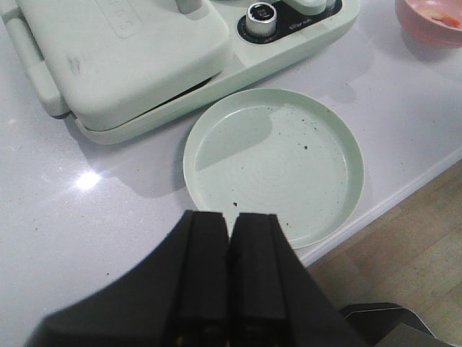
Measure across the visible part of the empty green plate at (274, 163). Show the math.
Real size ≈ 18.5 cm
Opposite edges: (187, 138), (362, 190)
Size in the image = √((362 − 187)² + (190 − 138)²) = 183 px
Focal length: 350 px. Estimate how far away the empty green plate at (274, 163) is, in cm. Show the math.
Depth = focal length × real size ÷ size in the image = 350 × 18.5 ÷ 183 = 35.4 cm
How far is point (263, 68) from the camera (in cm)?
38.7
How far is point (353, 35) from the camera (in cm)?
47.8
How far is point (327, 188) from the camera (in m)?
0.37
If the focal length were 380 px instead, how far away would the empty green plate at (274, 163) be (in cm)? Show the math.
Depth = focal length × real size ÷ size in the image = 380 × 18.5 ÷ 183 = 38.4 cm
